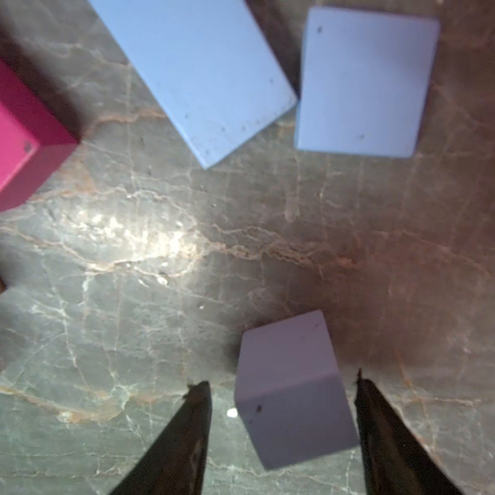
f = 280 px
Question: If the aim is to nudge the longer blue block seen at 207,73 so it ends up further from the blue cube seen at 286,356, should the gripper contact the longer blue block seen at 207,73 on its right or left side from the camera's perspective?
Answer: Right.

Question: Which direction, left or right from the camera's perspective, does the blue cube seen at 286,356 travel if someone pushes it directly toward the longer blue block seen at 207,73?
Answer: Left.

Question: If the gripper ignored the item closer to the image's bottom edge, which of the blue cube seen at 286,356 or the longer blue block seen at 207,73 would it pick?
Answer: The longer blue block.

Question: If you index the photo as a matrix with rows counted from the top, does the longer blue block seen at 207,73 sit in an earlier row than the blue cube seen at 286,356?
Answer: Yes.

